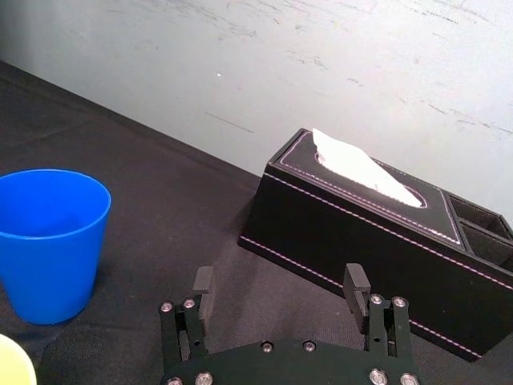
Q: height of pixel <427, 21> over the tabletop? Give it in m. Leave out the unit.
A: 0.25
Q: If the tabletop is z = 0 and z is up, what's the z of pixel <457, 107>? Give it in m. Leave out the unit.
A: 0.15
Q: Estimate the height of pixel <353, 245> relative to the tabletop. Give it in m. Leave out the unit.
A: 0.06
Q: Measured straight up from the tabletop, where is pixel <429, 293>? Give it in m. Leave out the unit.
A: 0.05
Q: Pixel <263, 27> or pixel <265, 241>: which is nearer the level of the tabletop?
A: pixel <265, 241>
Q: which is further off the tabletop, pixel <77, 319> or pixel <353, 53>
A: pixel <353, 53>
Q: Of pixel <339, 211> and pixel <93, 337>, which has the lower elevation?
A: pixel <93, 337>
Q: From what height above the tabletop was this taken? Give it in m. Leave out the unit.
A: 0.21
